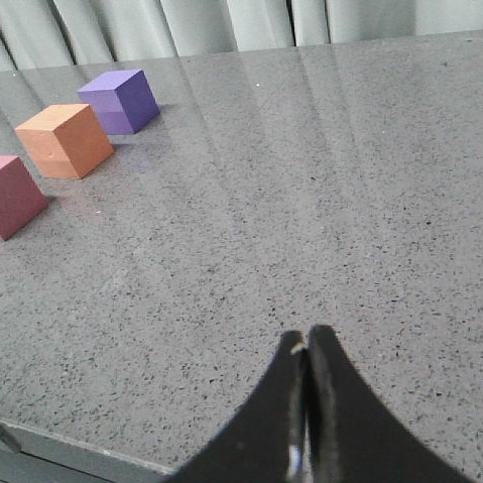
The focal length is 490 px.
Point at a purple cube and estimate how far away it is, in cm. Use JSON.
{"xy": [121, 100], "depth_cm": 61.0}
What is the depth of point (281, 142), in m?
0.521
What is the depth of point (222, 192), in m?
0.468
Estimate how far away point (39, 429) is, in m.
0.294
